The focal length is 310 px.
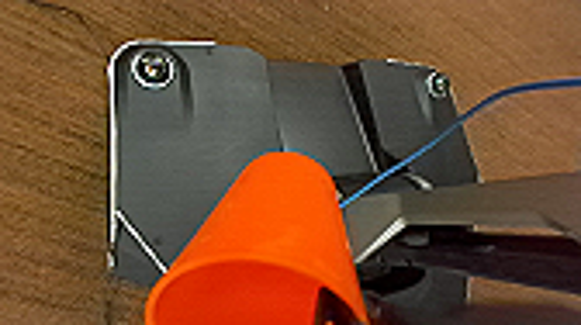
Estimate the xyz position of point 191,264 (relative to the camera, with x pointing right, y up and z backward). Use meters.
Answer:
(-0.031, -0.033, -0.100)

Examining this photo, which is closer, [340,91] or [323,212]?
[323,212]

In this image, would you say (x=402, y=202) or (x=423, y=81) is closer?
(x=402, y=202)

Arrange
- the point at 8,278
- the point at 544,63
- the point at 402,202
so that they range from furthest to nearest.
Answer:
the point at 544,63
the point at 8,278
the point at 402,202

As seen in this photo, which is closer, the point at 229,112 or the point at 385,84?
the point at 229,112

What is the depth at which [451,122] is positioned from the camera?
654 millimetres

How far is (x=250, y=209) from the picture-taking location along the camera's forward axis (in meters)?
0.132

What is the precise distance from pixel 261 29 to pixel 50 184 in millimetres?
580

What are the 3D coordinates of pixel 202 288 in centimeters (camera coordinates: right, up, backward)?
(-3.8, -5.4, -13.5)

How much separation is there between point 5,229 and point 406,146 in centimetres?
73.8

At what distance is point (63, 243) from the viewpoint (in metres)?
0.596

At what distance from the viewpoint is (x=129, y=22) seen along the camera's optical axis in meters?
0.657

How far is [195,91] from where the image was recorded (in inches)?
18.07

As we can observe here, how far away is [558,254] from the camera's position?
0.209 metres

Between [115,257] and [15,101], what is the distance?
40.8 centimetres

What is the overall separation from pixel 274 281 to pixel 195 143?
0.324 metres

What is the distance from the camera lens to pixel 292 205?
135mm

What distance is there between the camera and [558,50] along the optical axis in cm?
125.3

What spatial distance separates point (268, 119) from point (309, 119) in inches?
4.28

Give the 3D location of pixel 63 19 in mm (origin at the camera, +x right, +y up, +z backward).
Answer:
(-450, 286, -623)

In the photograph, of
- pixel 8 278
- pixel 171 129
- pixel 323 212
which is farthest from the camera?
pixel 8 278

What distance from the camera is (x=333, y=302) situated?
0.096m

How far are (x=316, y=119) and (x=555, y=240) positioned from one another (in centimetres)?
40.5
